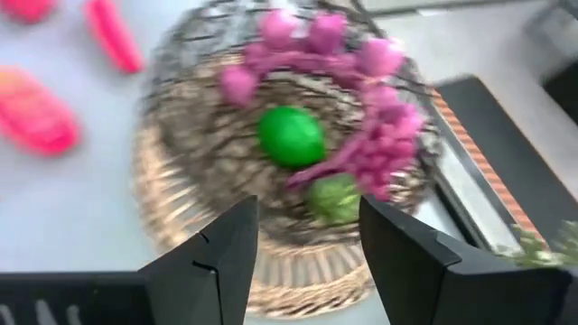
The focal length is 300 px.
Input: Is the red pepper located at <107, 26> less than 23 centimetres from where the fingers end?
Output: No
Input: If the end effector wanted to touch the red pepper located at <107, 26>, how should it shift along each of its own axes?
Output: Left: 24.3 centimetres, up: 8.5 centimetres, forward: 31.6 centimetres
